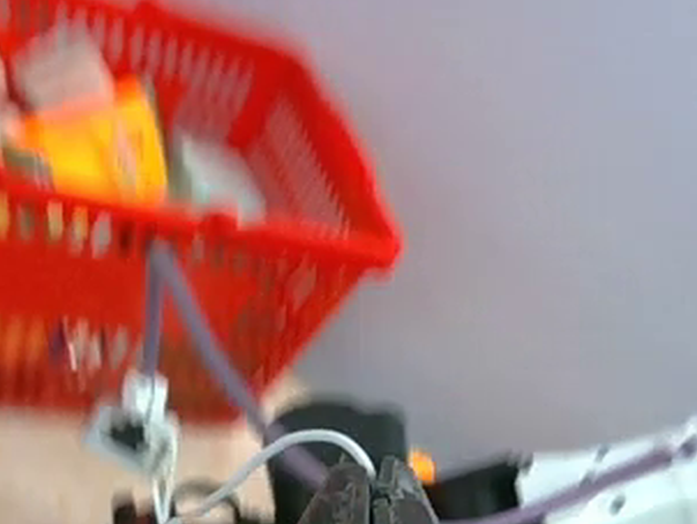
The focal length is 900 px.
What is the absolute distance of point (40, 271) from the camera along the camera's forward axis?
1.949 ft

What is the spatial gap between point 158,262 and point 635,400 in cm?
45.1

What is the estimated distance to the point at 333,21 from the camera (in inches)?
32.77

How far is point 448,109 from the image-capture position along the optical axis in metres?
0.805

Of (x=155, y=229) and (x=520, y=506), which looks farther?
(x=155, y=229)

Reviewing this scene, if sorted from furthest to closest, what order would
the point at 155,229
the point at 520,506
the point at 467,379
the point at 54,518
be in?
the point at 467,379 → the point at 54,518 → the point at 155,229 → the point at 520,506

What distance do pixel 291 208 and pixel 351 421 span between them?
406 mm

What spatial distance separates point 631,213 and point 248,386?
35.1cm

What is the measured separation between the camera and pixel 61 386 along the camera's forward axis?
68.6cm

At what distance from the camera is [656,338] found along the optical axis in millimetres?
775

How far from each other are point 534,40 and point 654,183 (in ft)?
0.499

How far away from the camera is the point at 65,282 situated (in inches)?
23.88

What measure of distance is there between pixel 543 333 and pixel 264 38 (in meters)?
0.371

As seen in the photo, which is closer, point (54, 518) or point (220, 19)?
point (54, 518)

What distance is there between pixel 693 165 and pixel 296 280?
13.05 inches

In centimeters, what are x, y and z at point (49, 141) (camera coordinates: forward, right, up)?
(72.8, -23.5, 9.3)

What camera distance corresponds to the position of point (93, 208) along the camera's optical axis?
55.5 cm

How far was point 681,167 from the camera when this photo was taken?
2.390ft

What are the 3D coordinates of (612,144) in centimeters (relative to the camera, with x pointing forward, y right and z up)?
(74.9, 21.7, 9.5)

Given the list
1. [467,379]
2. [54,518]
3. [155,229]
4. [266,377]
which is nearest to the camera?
[155,229]

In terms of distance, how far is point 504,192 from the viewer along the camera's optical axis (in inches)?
31.64

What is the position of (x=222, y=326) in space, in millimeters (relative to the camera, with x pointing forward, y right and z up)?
(680, -94, -49)

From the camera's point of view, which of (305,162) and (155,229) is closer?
(155,229)
